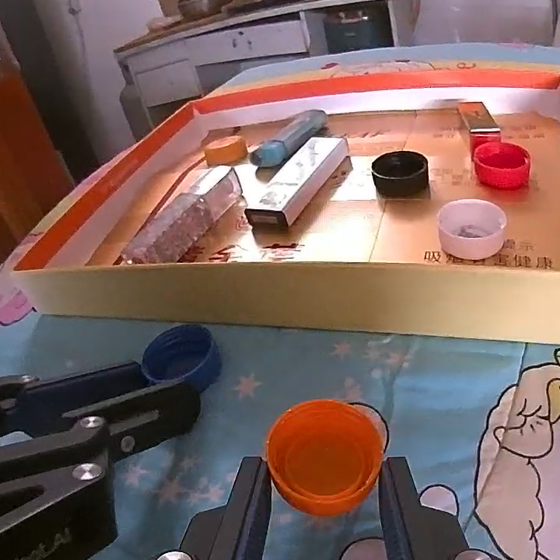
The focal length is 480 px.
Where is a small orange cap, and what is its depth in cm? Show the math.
Pixel: (326, 448)
Endpoints: (324, 400), (324, 516)
Apparent span = 516 - 400 = 116 px
Real span ≈ 3.0 cm
Distance from the camera = focal length · real span / apparent span = 480 · 3.0 / 116 = 12.4 cm
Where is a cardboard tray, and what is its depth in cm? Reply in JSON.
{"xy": [425, 297], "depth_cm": 15.7}
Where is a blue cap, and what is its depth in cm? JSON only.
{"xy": [183, 353], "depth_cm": 18.5}
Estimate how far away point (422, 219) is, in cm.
21.7
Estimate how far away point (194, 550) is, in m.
0.082
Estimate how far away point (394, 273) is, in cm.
15.3
